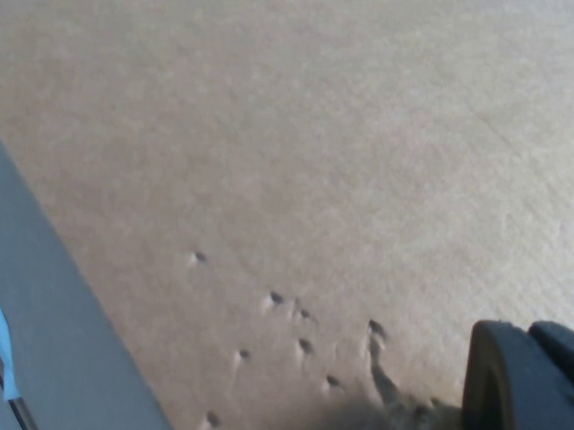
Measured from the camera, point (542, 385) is 0.091 m away.
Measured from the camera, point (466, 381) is 0.118 m away.
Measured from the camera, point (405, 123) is 0.155 m away.
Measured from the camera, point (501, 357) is 0.098 m away.
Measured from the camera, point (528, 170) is 0.155 m away.
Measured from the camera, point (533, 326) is 0.113 m away.
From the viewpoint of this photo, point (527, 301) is 0.133 m away.
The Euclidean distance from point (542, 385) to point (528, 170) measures 0.077 m.
